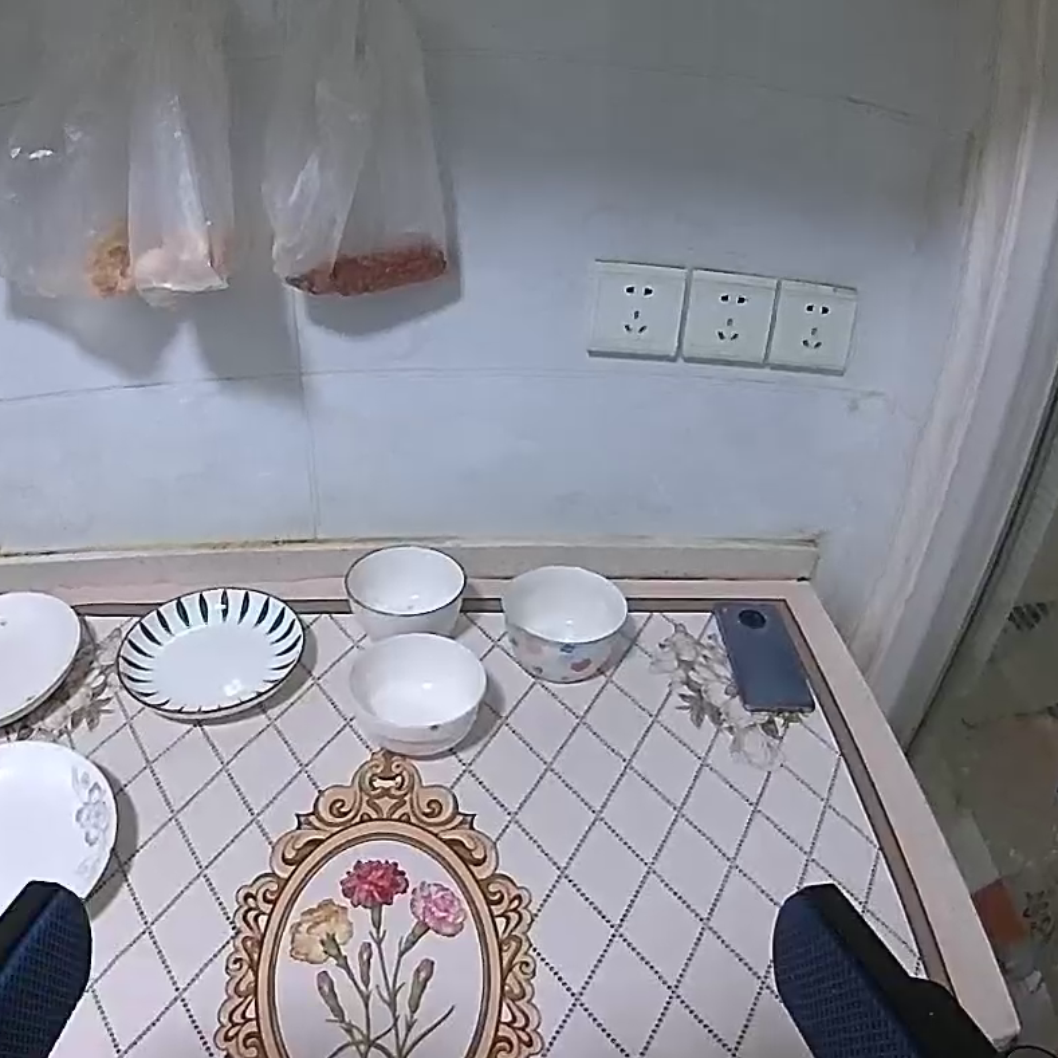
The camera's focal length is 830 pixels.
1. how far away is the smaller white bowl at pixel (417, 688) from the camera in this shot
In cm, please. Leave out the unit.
72.3
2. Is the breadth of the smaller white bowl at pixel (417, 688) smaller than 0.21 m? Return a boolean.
true
